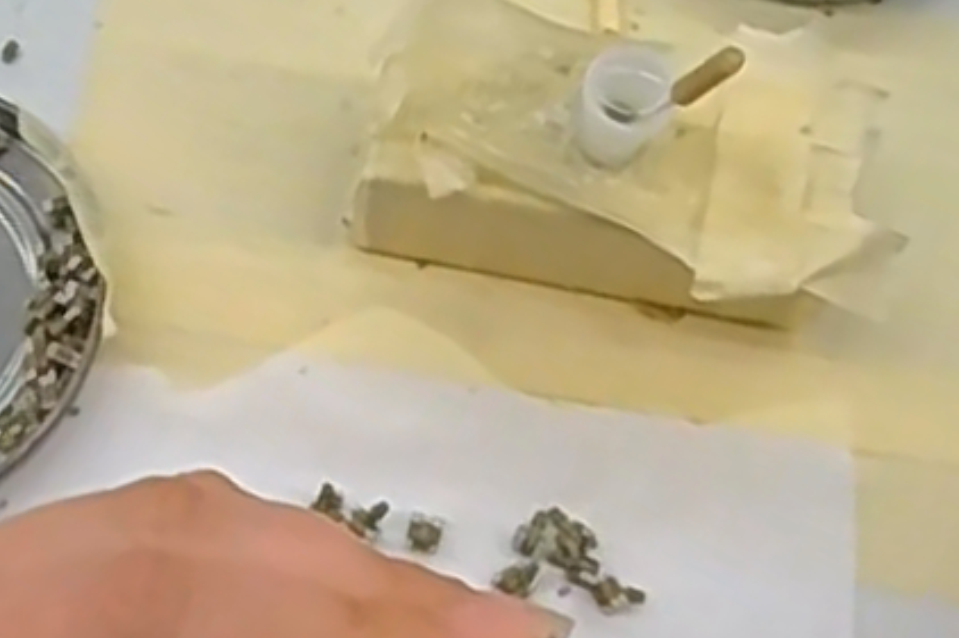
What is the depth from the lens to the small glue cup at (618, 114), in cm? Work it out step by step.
Edges: (620, 43), (620, 168)
Actual size across the view ≈ 2.0 cm
Size in the image = 168 - 43 = 125 px
Focal length ≈ 1460 px
Distance from the camera = focal length · actual size / size in the image = 1460 · 2.0 / 125 = 23.4 cm
